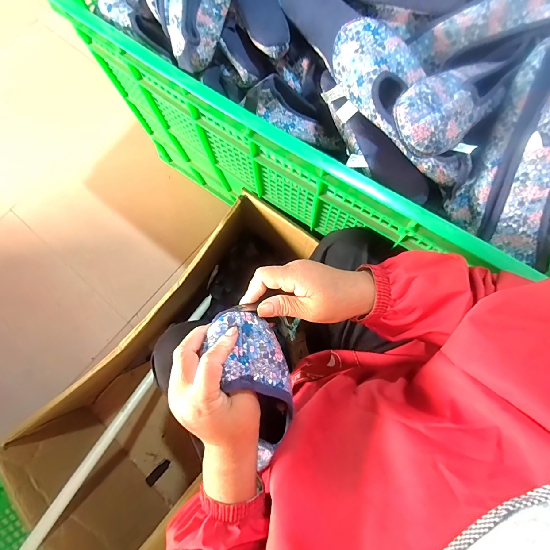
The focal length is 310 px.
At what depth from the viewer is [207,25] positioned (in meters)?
0.501

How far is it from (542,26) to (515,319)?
1.386 feet

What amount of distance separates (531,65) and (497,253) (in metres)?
0.240

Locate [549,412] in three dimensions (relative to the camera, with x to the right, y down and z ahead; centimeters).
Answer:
(18.8, 9.4, 21.3)

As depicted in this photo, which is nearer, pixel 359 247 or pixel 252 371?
pixel 252 371

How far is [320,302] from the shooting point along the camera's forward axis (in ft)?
1.011

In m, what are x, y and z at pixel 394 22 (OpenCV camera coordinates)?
(0.187, -0.395, 0.478)

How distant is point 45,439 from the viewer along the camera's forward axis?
0.718 metres

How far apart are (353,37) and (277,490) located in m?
0.540

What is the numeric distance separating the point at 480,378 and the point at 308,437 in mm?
183

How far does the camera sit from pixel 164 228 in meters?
1.034

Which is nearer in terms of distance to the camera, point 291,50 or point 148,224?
point 291,50

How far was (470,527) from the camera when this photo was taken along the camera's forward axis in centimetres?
19.4

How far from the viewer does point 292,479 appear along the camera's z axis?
292mm

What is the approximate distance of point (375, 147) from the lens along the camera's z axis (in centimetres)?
46.0

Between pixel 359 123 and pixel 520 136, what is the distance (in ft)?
0.685

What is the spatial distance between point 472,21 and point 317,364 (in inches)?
21.97

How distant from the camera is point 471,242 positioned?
0.407 meters

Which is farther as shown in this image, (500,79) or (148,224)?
(148,224)

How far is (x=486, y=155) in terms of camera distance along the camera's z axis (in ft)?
1.414

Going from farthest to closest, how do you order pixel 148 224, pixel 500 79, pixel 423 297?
pixel 148 224 > pixel 500 79 > pixel 423 297

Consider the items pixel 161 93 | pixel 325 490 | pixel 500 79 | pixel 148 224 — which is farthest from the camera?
pixel 148 224

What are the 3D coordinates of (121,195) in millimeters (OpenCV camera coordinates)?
(-478, -249, 972)
